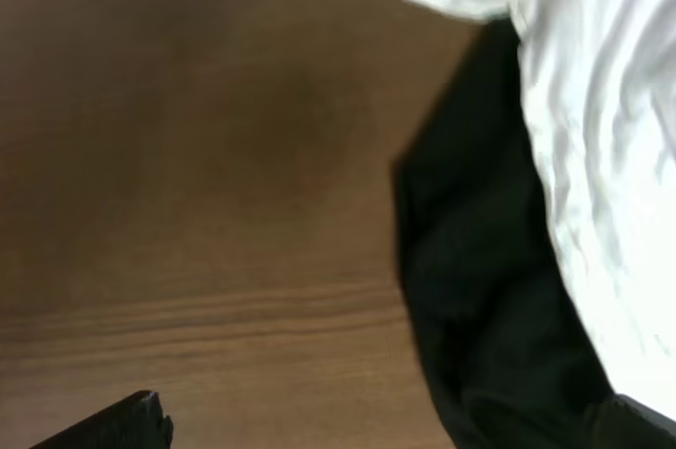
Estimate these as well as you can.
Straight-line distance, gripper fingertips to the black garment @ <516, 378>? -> 16.1 centimetres away.
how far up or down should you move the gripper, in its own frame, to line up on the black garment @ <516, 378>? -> It's 8.8 centimetres down in the gripper's frame.
